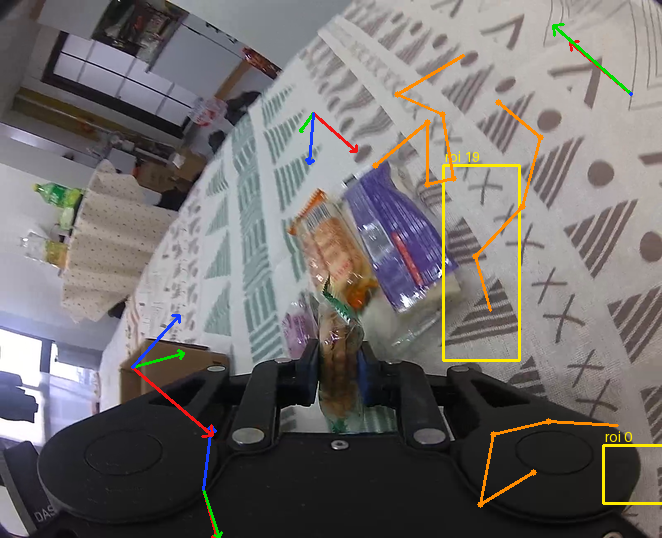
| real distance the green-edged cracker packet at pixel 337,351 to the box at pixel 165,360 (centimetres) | 21.0 |
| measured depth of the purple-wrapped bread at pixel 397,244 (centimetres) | 16.9 |
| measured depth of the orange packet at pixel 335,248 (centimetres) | 21.5 |
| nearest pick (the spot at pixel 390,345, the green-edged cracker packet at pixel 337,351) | green-edged cracker packet at pixel 337,351 |
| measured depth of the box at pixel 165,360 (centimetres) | 24.9 |
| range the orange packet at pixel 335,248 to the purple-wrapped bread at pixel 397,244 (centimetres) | 5.8 |
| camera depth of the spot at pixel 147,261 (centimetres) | 88.2 |
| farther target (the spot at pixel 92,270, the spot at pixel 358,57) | spot at pixel 92,270 |
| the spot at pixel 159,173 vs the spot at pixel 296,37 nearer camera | spot at pixel 296,37 |
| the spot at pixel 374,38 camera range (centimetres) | 27.2 |
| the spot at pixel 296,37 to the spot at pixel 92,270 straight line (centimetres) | 126.3 |
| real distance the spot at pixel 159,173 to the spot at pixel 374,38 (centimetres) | 207.7 |
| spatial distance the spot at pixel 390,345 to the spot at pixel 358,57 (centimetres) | 30.3 |
